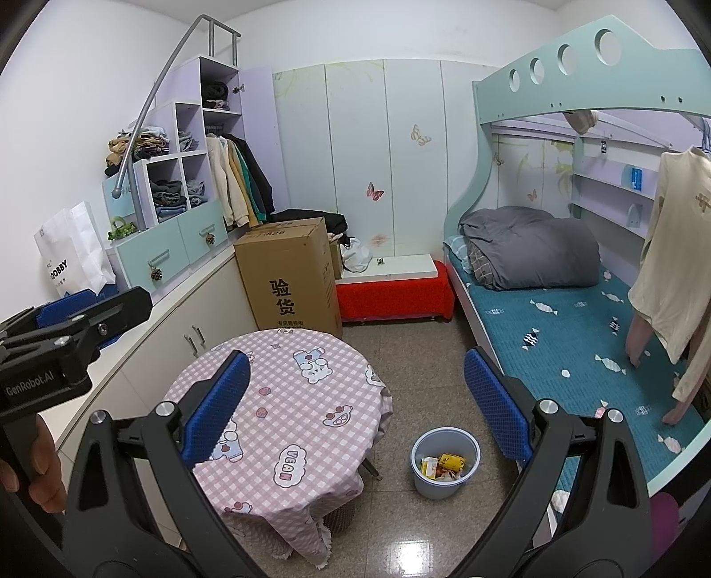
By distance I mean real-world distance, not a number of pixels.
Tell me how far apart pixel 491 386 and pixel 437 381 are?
1462mm

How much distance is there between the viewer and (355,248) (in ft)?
6.02

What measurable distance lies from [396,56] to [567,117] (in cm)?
125.9

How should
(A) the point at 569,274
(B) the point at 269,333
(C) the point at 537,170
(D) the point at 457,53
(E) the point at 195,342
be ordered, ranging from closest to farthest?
1. (B) the point at 269,333
2. (E) the point at 195,342
3. (A) the point at 569,274
4. (D) the point at 457,53
5. (C) the point at 537,170

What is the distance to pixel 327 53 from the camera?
1430mm

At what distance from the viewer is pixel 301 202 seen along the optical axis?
6.266 feet

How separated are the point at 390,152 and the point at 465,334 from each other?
51.76 inches

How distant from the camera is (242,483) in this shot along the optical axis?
1.174ft

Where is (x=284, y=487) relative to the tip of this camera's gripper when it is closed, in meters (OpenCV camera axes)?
(-0.128, 0.335, 0.227)

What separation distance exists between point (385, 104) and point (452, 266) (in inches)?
46.42

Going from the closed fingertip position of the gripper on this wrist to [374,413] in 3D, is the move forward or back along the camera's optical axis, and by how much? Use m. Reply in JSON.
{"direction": "forward", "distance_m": 0.372}

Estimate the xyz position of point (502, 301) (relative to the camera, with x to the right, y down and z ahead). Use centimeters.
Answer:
(74.6, 14.0, 126.7)

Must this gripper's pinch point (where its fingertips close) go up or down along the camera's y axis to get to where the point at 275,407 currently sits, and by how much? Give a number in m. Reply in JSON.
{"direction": "down", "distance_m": 0.256}

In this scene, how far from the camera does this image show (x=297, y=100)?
5.208 feet

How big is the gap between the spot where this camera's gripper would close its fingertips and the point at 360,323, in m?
1.85

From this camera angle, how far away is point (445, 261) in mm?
1969

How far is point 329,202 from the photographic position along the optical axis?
1896mm

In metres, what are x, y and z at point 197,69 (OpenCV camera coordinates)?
(-0.889, -1.139, 1.003)

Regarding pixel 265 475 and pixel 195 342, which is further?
pixel 195 342

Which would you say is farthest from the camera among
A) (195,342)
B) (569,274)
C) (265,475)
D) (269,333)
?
(569,274)

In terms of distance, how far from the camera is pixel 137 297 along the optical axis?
10.5cm

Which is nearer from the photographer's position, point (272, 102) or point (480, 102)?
point (480, 102)

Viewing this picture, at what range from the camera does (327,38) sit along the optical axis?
1.37 meters

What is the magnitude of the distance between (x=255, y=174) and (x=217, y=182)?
0.34 metres

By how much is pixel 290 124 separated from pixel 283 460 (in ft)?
6.22

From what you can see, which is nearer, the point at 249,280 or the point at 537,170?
the point at 249,280

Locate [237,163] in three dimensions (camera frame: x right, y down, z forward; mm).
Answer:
(-700, -643, 1396)
